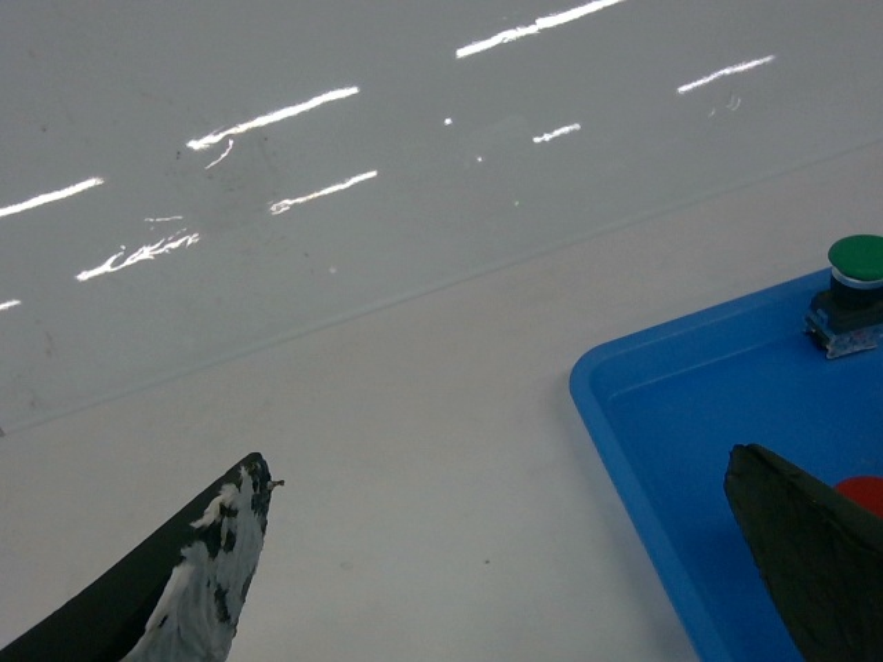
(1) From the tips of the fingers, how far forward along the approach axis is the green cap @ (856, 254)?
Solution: About 22.7 centimeters
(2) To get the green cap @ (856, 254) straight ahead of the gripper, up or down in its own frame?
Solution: Down
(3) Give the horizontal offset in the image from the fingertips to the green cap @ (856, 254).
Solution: 22.4 centimeters right
